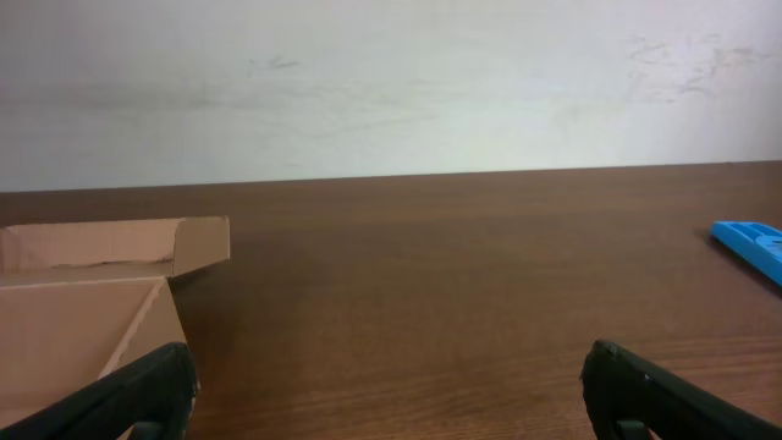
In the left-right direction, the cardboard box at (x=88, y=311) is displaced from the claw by 185 millimetres to the left.
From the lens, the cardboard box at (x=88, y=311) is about 240 millimetres away.
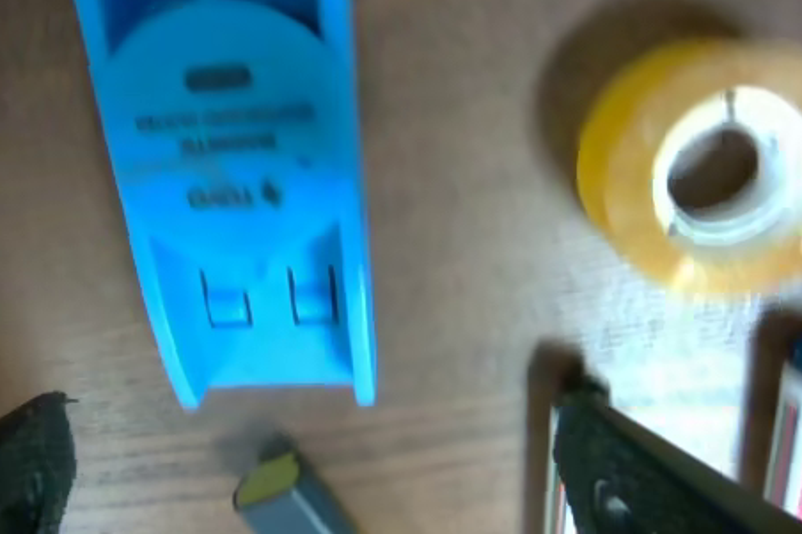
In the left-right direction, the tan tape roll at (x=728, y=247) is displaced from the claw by 91 millimetres to the right.
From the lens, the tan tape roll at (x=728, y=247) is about 127 millimetres away.
